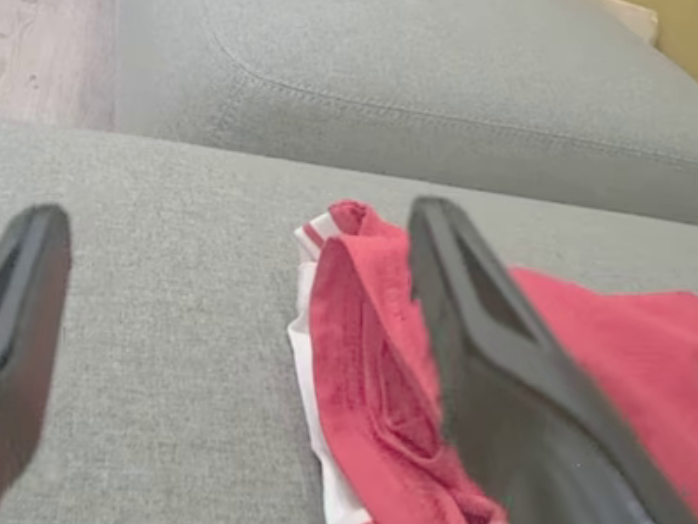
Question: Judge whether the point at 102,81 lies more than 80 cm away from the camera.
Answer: yes

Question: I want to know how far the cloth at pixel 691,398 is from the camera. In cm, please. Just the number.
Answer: 28.7

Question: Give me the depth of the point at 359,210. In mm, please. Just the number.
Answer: 312

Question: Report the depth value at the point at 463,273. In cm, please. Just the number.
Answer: 9.4

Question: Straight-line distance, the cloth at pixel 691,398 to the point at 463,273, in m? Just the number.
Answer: 0.218

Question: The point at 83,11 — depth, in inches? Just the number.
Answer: 56.6

